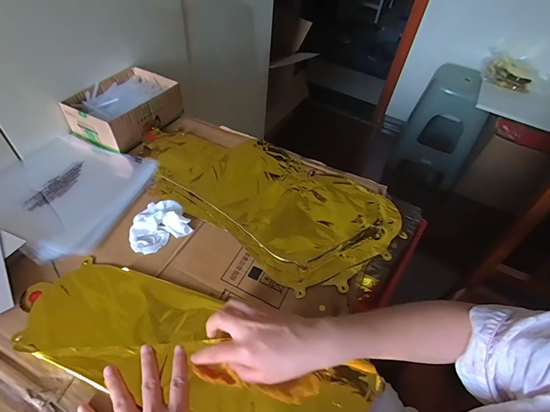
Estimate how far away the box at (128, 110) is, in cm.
62.4
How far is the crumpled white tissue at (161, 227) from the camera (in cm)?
47.0
